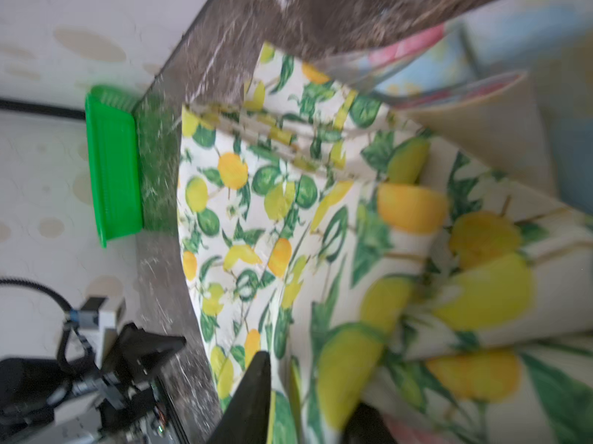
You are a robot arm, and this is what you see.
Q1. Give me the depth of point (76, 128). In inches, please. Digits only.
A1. 31.7

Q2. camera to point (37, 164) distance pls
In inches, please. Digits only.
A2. 29.9

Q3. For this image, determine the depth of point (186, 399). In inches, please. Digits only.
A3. 20.6

